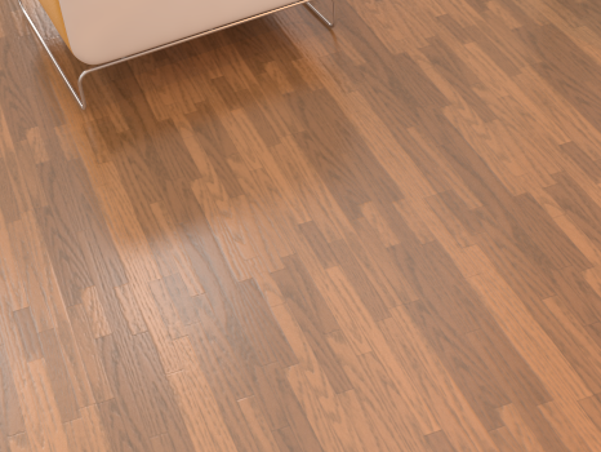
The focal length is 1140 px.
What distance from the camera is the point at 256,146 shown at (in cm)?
343

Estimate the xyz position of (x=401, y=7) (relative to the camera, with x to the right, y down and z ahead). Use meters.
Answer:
(0.34, -0.75, 3.97)

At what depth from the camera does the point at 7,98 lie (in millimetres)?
3734

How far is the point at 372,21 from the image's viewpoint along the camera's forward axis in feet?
12.8

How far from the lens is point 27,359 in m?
2.83

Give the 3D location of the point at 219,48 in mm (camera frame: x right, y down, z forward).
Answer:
(-273, -596, 3863)

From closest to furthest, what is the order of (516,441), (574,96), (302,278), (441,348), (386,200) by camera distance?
(516,441)
(441,348)
(302,278)
(386,200)
(574,96)

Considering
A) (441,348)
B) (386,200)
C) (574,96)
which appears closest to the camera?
(441,348)

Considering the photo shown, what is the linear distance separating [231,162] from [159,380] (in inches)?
33.9

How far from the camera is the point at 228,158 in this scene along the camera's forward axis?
3.40 metres

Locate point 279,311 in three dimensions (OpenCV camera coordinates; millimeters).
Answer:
(-55, 218, 2895)

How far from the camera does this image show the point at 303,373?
8.96 ft

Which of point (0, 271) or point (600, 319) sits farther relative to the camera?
point (0, 271)

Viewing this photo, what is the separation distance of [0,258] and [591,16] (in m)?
2.07

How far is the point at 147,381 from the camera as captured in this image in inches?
108

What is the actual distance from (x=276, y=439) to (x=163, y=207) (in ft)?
3.01

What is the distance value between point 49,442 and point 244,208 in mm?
915

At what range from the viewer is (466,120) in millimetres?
3449

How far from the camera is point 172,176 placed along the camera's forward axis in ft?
11.0

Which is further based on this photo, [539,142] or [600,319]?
[539,142]

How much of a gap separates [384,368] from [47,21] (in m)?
2.06

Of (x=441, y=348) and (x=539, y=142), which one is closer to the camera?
(x=441, y=348)

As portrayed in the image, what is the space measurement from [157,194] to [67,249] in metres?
0.32
